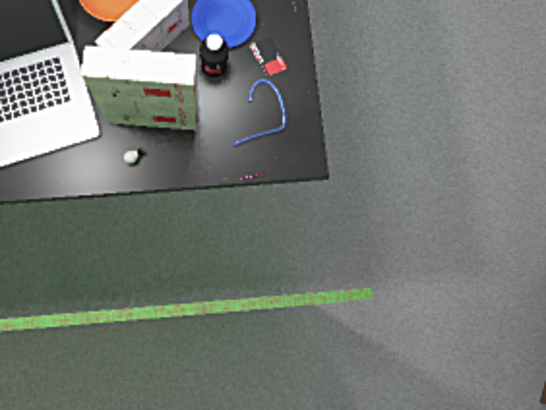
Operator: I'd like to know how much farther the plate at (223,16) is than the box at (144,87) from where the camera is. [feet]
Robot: 1.0 feet.
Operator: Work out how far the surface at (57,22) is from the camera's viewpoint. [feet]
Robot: 4.5 feet.
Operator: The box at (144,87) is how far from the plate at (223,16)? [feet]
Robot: 1.3 feet.
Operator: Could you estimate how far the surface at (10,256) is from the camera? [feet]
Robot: 7.0 feet.
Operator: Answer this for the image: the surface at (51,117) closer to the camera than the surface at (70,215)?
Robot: Yes.
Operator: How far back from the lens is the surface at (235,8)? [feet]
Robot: 4.9 feet.
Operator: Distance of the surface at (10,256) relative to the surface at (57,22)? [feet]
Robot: 3.4 feet.
